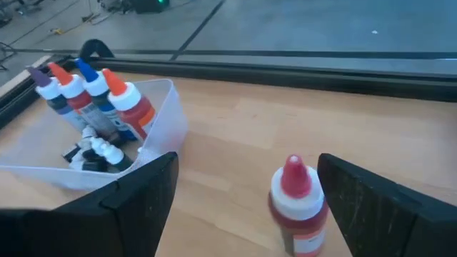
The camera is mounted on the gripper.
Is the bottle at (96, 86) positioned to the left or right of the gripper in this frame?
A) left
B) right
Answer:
A
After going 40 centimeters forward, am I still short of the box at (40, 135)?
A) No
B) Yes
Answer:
A
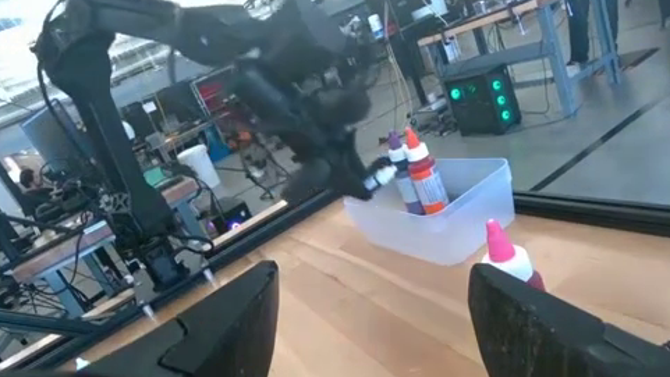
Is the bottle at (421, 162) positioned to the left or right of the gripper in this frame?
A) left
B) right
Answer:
B
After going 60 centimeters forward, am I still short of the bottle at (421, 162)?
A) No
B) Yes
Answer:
A
